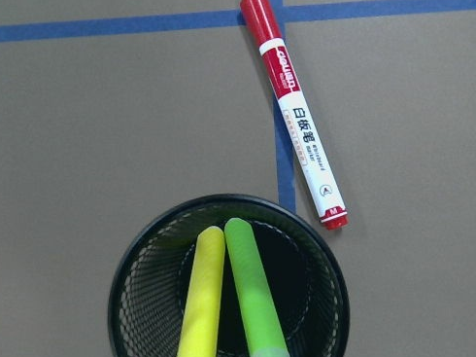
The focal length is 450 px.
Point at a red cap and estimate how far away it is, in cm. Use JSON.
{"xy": [256, 8], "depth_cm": 25.8}
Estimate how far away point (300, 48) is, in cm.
27.0
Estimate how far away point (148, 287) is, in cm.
19.9
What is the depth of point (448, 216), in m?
0.26
